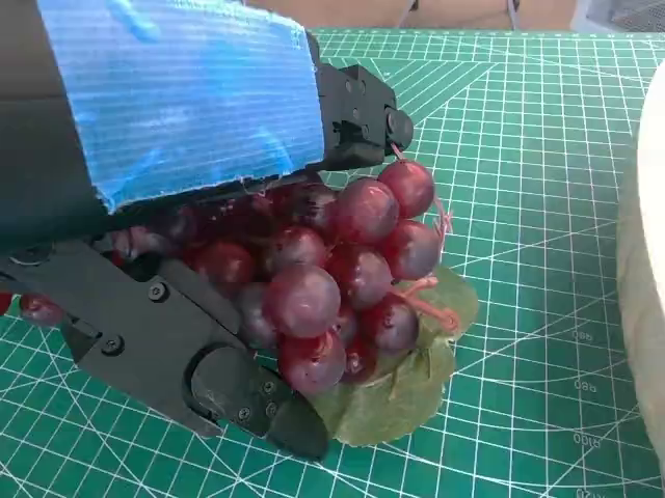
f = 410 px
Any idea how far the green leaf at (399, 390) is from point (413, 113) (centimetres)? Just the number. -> 16
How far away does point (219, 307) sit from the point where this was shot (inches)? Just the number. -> 4
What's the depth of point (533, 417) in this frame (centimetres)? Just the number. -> 13
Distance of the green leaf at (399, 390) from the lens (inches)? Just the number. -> 5
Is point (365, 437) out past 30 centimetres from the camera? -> no
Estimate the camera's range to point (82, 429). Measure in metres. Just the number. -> 0.14
